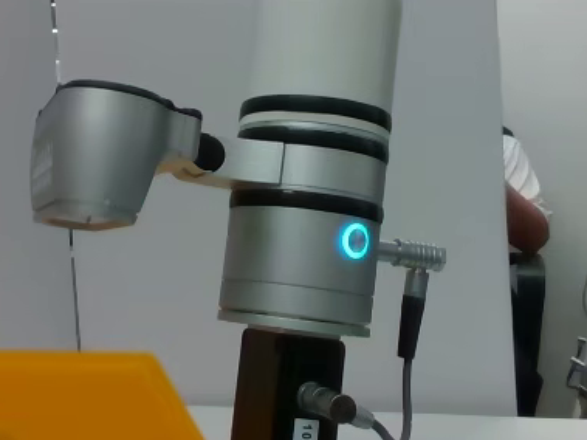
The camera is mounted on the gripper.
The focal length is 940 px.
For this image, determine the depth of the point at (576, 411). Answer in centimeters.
208.5 cm
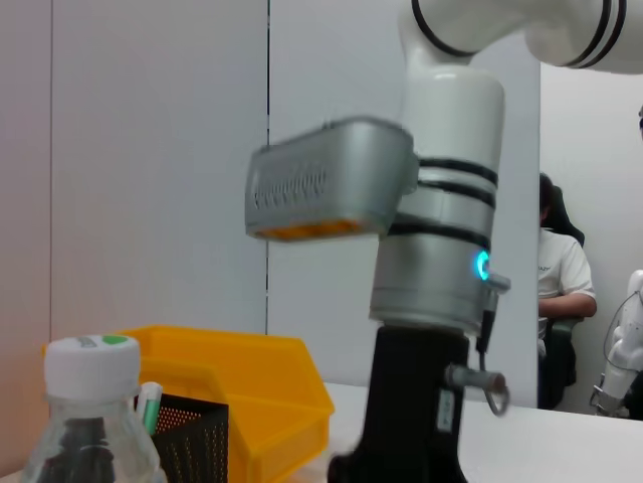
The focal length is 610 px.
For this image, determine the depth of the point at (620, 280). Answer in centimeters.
240.1 cm
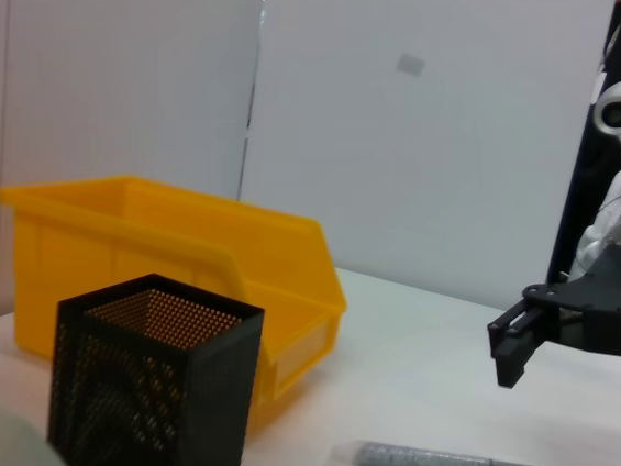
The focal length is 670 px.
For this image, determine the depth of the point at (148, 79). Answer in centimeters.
67.9 cm
